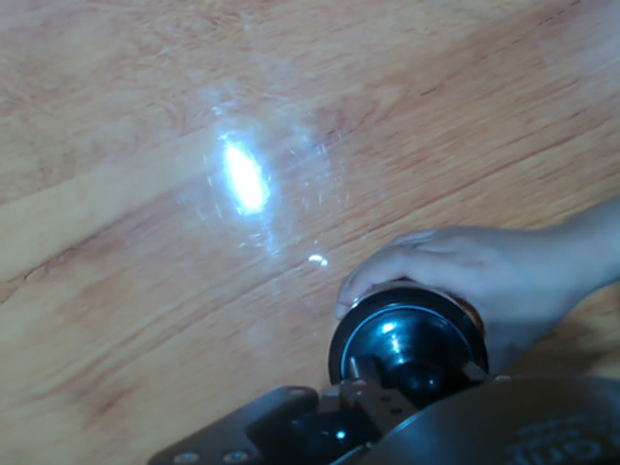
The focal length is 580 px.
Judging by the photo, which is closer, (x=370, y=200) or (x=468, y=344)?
(x=468, y=344)

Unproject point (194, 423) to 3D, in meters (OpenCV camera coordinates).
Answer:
(-0.070, 0.116, 0.355)

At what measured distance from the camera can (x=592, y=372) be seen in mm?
346

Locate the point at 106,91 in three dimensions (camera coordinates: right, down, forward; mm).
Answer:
(-125, -87, 360)

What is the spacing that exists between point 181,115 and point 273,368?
0.538 feet

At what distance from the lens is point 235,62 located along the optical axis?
0.357 meters

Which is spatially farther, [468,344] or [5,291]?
[5,291]

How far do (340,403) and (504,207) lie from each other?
238 mm

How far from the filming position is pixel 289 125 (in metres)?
0.355

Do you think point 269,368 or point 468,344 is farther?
point 269,368

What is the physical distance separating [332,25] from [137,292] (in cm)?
20.1

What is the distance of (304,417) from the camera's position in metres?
0.139

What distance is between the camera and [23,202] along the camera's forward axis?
14.19 inches

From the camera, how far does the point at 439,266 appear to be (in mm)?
286

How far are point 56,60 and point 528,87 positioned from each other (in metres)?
0.287

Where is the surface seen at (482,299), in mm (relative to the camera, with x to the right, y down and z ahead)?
(84, 32, 285)

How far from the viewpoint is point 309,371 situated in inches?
13.89

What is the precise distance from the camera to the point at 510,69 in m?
0.350

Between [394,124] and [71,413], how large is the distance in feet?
0.864

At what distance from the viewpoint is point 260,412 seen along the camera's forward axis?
0.440ft
